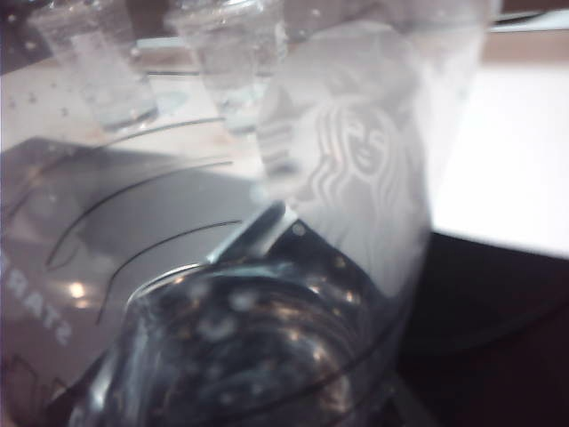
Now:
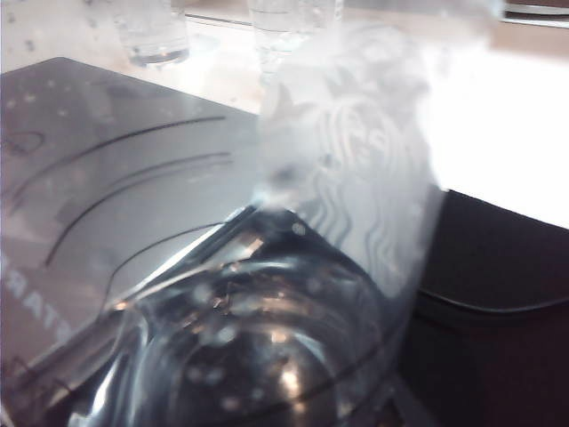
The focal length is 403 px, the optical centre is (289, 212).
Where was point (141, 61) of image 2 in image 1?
[114, 128]
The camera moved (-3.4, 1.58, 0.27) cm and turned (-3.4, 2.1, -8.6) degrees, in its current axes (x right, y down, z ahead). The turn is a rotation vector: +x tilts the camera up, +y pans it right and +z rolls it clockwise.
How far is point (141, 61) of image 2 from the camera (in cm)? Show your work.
Same point in image 1: (114, 128)
Lens distortion: small
Without the rotation = (114, 128) rotated by (3.4, -2.1, 8.6) degrees = (110, 74)
Shift in x = 110 − 141 = -31 px
Pixels from centre = 110 − 289 = -179 px
Depth = (focal length × move right − pixels from centre × move ahead) ÷ shift = (403 × (-3.4) − (-179) × 0.27) ÷ (-31) = (-1370.2 − (-48.33)) ÷ (-31) = -1321.87 ÷ (-31) = 42.6 cm
